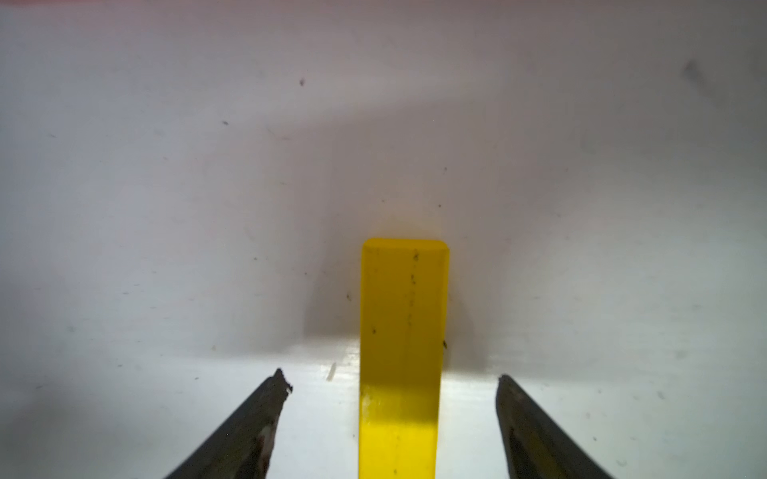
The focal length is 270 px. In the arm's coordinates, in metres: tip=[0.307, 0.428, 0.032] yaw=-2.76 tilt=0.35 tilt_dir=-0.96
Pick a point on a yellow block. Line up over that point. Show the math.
Yellow block: pixel (403, 265)
Where the gripper would land: (384, 388)
Gap right in the image ≈ 0.006 m
Gap up in the image ≈ 0.043 m
Image right, in the arm's axes = (cos(yaw), sin(yaw)) = (cos(-2.76), sin(-2.76)) = (-0.928, -0.372)
Image up, in the arm's axes = (-sin(yaw), cos(yaw)) = (0.372, -0.928)
Move = gap right × image right + gap up × image up = 0.006 × (-0.928, -0.372) + 0.043 × (0.372, -0.928) = (0.010, -0.042) m
Goal = tip + move = (0.307, 0.428) + (0.010, -0.042) = (0.317, 0.386) m
Distance to move = √(0.010² + (-0.042)²) = 0.043 m
Lined up before moving (within 0.02 m)? 0.043 ≥ 0.02, so no
